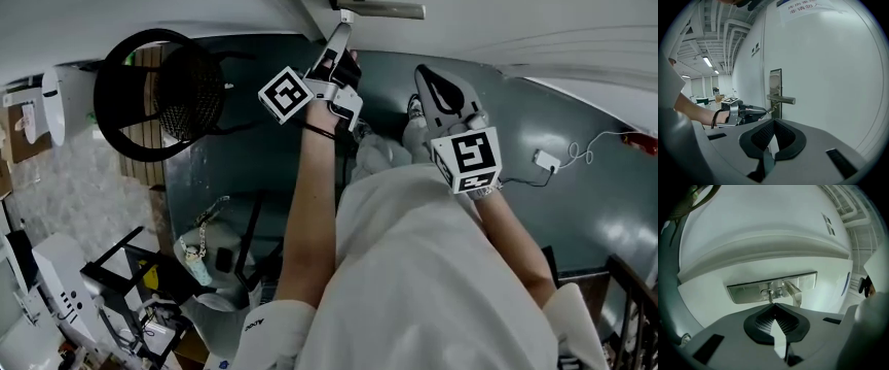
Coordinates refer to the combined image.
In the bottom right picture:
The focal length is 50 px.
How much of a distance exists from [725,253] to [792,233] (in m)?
0.273

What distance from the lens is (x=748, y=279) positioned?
0.500 feet

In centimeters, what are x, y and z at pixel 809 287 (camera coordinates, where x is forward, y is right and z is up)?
(20.5, 15.1, -4.6)

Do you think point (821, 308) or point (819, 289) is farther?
point (821, 308)

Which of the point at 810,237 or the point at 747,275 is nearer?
the point at 747,275

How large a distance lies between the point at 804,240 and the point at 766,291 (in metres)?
0.257

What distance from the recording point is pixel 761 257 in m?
0.154

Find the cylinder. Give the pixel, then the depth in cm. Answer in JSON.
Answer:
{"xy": [766, 292], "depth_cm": 16.8}

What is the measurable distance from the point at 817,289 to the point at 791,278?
0.180 meters

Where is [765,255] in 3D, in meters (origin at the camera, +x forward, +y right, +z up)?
(0.159, -0.027, 0.064)

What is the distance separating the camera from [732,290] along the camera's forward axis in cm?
14.7

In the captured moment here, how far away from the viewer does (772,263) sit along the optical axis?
15.6 centimetres

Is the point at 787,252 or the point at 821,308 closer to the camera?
the point at 787,252

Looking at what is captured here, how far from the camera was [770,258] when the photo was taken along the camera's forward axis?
152 millimetres

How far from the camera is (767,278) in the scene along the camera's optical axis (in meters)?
0.162

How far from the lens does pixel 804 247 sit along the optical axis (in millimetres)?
189

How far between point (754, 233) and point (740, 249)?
8.0 centimetres

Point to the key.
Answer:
(771, 298)

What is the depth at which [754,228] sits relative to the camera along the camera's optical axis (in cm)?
16.7
